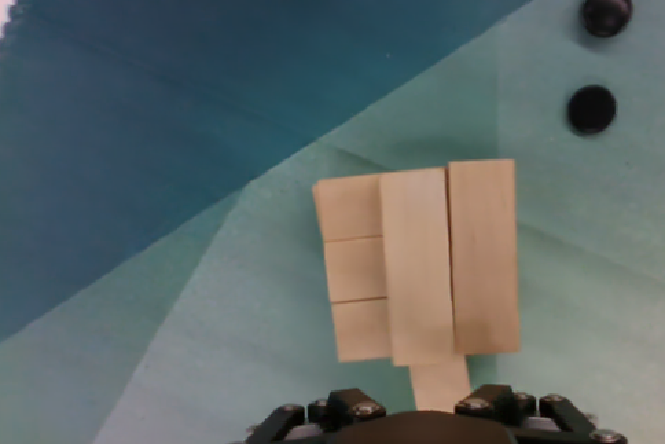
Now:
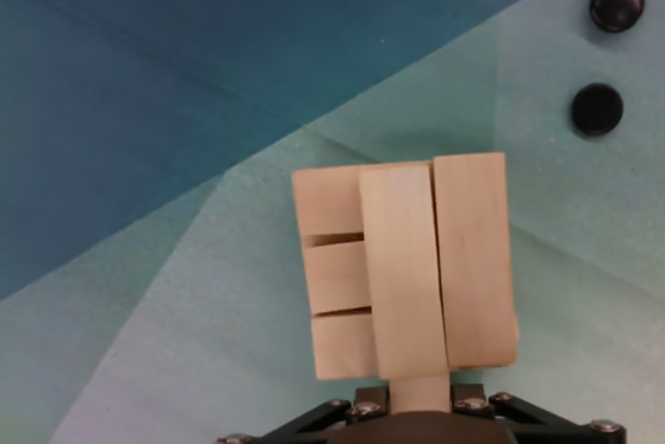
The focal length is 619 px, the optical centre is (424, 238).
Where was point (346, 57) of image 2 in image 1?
[354, 71]
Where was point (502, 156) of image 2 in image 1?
[512, 161]
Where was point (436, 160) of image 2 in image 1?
[451, 166]
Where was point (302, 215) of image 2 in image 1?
[325, 222]
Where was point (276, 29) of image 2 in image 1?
[286, 48]
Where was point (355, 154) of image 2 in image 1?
[367, 163]
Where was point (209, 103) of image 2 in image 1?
[226, 122]
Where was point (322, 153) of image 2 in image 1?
[335, 164]
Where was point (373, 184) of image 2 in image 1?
[392, 191]
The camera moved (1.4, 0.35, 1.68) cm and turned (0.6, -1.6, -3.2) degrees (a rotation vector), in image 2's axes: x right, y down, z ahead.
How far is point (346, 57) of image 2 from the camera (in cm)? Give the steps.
Same point in image 1: (354, 71)
Lens distortion: small
Without the rotation = (354, 71) rotated by (-0.6, 1.6, 3.2) degrees = (381, 75)
Disparity in x = 381 − 346 = 35 px
Pixels from centre = 381 − 424 = -43 px
Depth = (focal length × move right − pixels from centre × move ahead) / disparity = (619 × 1.4 − (-43) × 1.68) / 35 = (866.6 − (-72.24)) / 35 = 938.84 / 35 = 26.8 cm
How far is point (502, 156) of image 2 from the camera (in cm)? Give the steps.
Same point in image 1: (512, 161)
Lens distortion: small
Without the rotation = (512, 161) rotated by (-0.6, 1.6, 3.2) degrees = (534, 173)
Disparity in x = 534 − 502 = 32 px
Pixels from centre = 534 − 424 = 110 px
Depth = (focal length × move right − pixels from centre × move ahead) / disparity = (619 × 1.4 − 110 × 1.68) / 32 = (866.6 − 184.8) / 32 = 681.8 / 32 = 21.3 cm
